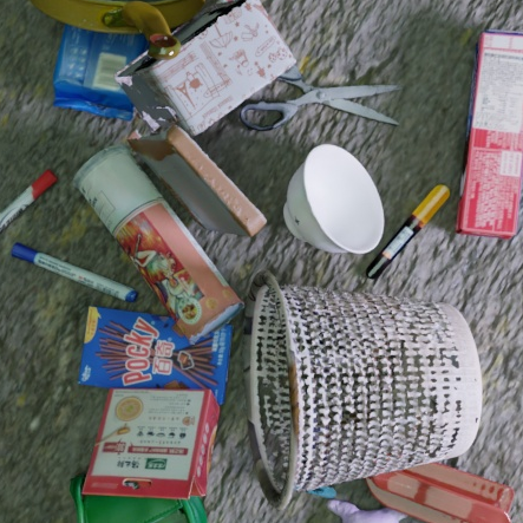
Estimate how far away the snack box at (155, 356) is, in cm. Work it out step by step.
Edges: (82, 345), (228, 367)
True size parallel to the image plane ~ 15.7 cm
Size in the image = sqrt((228 - 82)**2 + (367 - 345)**2) = 148 px
Focal length ~ 1080 px
Depth = focal length * true size / size in the image = 1080 * 15.7 / 148 = 114.6 cm
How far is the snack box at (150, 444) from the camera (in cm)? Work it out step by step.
Edges: (95, 444), (214, 443)
True size parallel to the image plane ~ 12.1 cm
Size in the image = sqrt((214 - 95)**2 + (444 - 443)**2) = 119 px
Depth = focal length * true size / size in the image = 1080 * 12.1 / 119 = 109.8 cm
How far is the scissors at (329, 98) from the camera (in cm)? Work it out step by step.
Edges: (242, 123), (390, 117)
True size parallel to the image plane ~ 15.8 cm
Size in the image = sqrt((390 - 242)**2 + (123 - 117)**2) = 148 px
Depth = focal length * true size / size in the image = 1080 * 15.8 / 148 = 115.3 cm
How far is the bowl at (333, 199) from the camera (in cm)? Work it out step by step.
Edges: (332, 144), (332, 253)
True size parallel to the image plane ~ 11.2 cm
Size in the image = 253 - 144 = 109 px
Depth = focal length * true size / size in the image = 1080 * 11.2 / 109 = 111.0 cm
